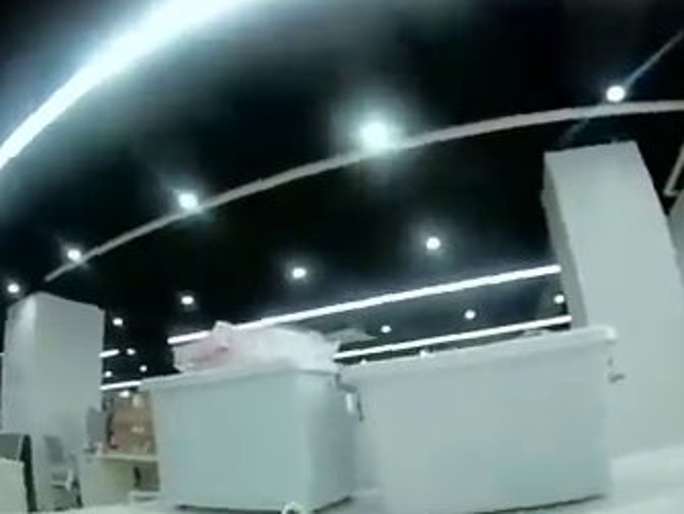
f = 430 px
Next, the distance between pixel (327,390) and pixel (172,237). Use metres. 3.877
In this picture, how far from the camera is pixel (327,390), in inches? 30.2
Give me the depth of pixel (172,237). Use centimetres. 421.0
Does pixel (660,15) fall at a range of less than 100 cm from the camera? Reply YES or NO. NO
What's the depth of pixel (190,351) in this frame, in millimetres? 898
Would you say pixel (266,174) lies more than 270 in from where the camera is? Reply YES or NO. NO
